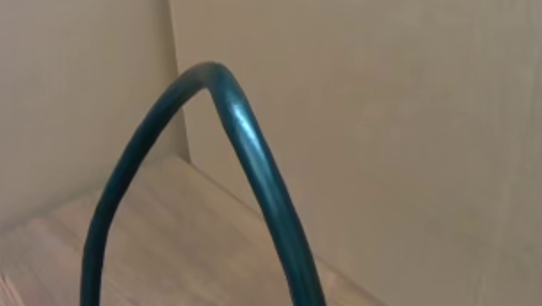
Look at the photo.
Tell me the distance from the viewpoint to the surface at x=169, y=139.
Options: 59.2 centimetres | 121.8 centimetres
121.8 centimetres
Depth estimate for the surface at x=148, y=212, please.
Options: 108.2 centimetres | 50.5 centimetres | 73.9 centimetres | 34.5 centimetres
108.2 centimetres
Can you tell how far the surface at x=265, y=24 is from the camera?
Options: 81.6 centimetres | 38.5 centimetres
81.6 centimetres
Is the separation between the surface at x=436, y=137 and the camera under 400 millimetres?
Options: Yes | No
No
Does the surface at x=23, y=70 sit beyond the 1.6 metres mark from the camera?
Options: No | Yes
No
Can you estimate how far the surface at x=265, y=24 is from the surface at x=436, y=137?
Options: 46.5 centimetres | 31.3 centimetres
31.3 centimetres
